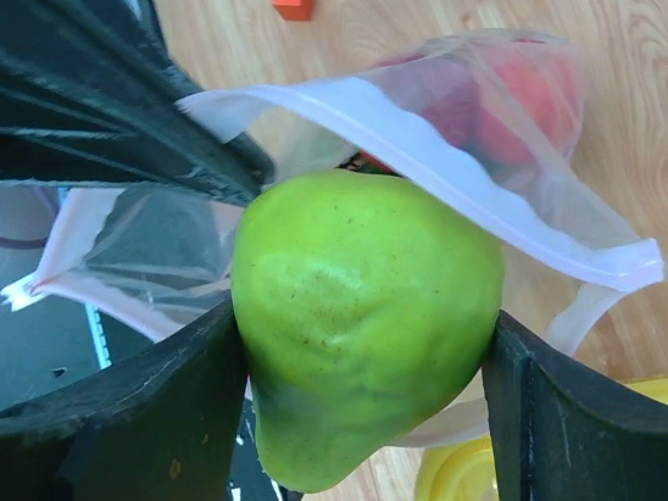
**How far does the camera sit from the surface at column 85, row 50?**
~11.7 centimetres

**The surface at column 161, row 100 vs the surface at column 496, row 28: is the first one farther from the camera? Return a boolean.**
False

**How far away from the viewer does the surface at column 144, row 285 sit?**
~18.4 centimetres

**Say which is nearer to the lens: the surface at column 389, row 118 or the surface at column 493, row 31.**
The surface at column 389, row 118

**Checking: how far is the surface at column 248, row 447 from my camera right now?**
~43.2 centimetres

